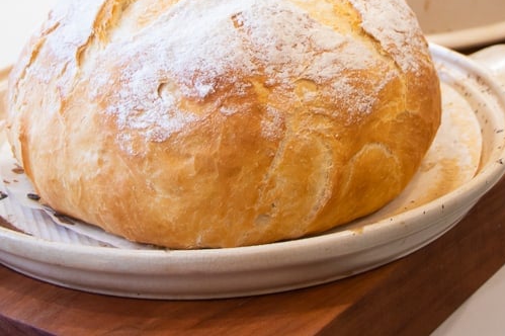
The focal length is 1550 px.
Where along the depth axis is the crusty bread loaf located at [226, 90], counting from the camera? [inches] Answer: 29.9 inches
